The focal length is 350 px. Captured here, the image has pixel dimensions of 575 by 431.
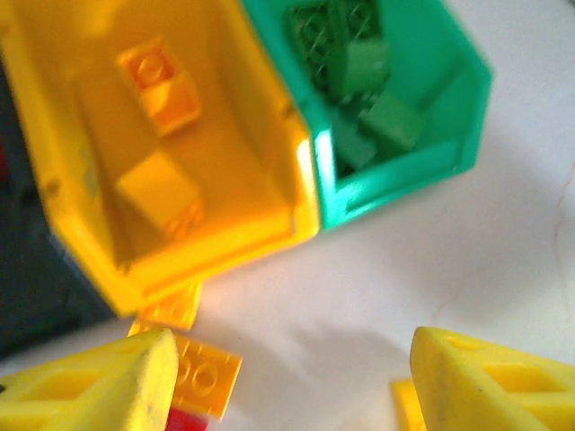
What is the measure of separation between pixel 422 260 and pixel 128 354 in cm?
21.6

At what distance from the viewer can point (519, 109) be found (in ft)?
0.984

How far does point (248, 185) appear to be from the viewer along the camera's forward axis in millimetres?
243

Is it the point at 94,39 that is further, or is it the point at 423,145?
the point at 423,145

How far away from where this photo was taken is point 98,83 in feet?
0.802

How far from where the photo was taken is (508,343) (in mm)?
240

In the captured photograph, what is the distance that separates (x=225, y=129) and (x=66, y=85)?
0.334 ft

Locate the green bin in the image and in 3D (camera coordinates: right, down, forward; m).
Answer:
(394, 189), at (0.068, -0.016, 0.224)

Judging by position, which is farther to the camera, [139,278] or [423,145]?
[423,145]

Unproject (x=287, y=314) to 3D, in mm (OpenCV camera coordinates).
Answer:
(-1, 64, 227)

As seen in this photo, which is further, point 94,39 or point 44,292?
point 94,39

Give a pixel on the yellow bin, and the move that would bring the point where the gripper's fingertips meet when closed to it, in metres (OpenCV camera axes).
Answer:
(260, 136), offset (-0.018, -0.084, 0.125)

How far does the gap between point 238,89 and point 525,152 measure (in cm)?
23.7

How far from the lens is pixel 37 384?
0.065 m

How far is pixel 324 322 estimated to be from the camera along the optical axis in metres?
0.228

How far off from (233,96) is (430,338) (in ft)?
0.675

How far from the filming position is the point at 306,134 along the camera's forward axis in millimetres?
177

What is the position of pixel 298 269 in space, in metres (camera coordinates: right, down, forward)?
(0.007, 0.037, 0.236)

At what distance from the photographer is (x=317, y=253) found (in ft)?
0.791
